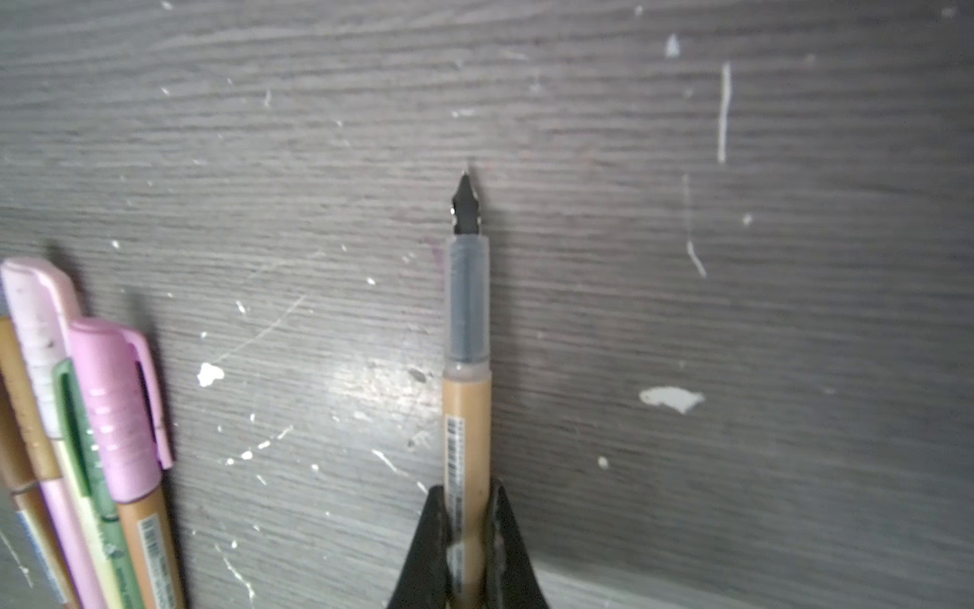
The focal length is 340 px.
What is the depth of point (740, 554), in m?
0.083
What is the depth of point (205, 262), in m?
0.103
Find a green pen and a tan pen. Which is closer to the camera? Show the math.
Green pen: at (79, 440), depth ≈ 11.7 cm
Tan pen: at (468, 252), depth ≈ 7.8 cm
Depths: 7.8 < 11.7
Closer to the camera: tan pen
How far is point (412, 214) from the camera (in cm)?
8.5
